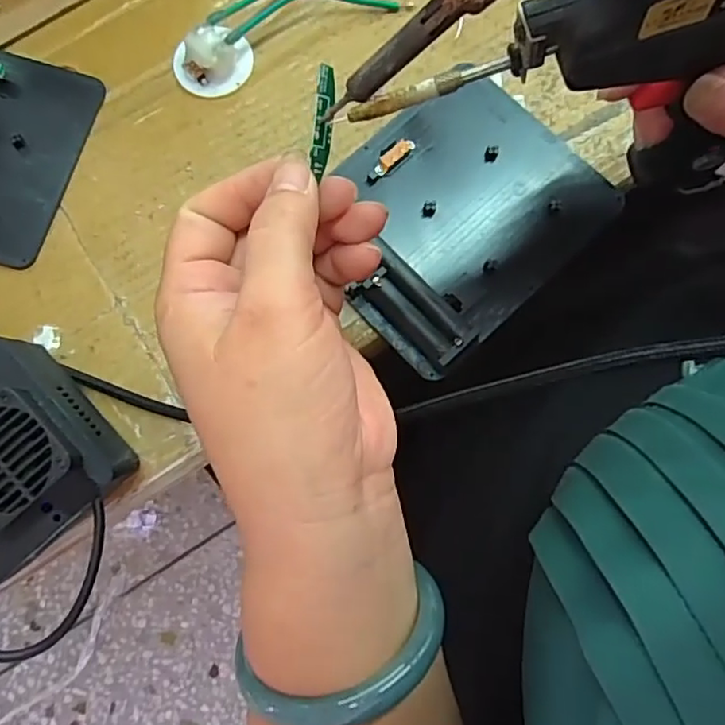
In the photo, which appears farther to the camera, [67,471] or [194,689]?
[194,689]

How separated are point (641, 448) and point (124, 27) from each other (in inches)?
12.97

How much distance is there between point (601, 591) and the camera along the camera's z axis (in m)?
0.170

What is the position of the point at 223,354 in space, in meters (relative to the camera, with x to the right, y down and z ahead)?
(-0.040, -0.002, 0.166)

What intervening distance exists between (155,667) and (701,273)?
3.112 feet

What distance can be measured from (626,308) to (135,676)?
93.7cm

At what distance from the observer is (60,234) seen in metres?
0.289

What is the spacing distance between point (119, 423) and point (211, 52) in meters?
0.192

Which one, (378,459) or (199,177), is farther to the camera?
(199,177)

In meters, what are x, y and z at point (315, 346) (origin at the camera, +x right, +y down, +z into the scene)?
(-0.014, -0.005, 0.167)

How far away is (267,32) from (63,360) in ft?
0.677

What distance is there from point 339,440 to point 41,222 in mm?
220

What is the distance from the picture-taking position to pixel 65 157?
29.7 cm

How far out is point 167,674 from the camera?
939 millimetres

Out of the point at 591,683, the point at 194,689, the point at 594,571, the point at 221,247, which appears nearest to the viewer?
the point at 591,683

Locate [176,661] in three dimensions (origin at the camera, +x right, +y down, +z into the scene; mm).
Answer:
(-299, 470, 944)

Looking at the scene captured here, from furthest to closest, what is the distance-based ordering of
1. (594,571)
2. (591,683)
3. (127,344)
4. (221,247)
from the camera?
1. (127,344)
2. (221,247)
3. (594,571)
4. (591,683)

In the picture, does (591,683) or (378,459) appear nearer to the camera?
(591,683)

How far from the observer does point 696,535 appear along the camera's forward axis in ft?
0.559

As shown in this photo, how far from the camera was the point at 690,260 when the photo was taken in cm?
35.0

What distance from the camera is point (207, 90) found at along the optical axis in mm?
306

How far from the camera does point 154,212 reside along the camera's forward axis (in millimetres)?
294

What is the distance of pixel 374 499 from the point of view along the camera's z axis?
0.619 ft
